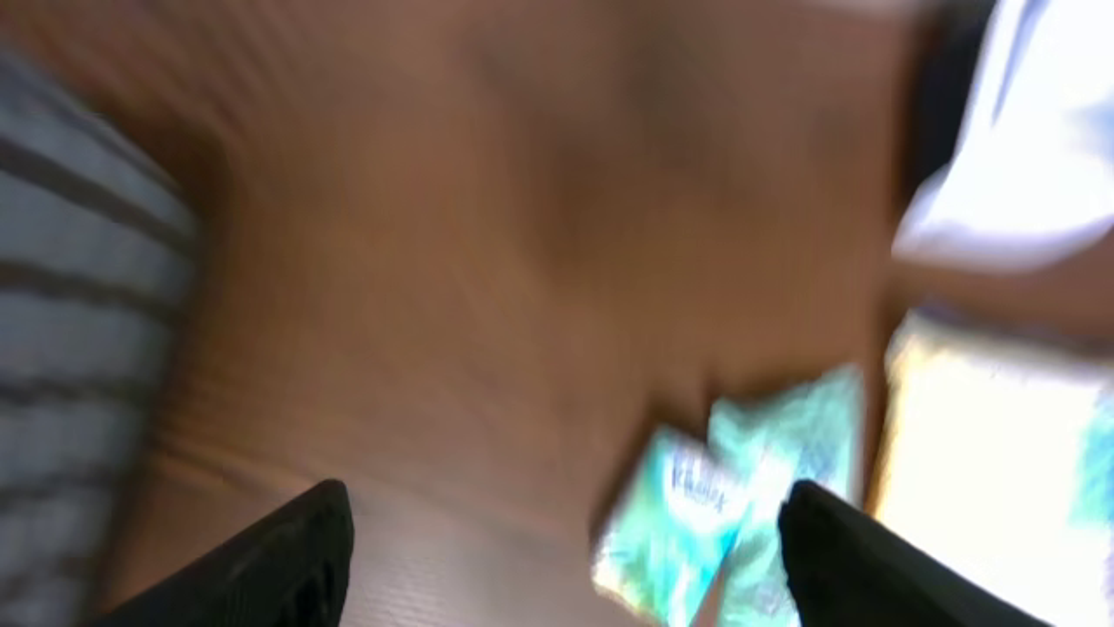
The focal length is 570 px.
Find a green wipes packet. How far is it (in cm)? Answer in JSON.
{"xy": [667, 540], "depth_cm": 25.4}
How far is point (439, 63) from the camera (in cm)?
31.0
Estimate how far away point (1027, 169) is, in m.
0.248
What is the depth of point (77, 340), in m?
0.212
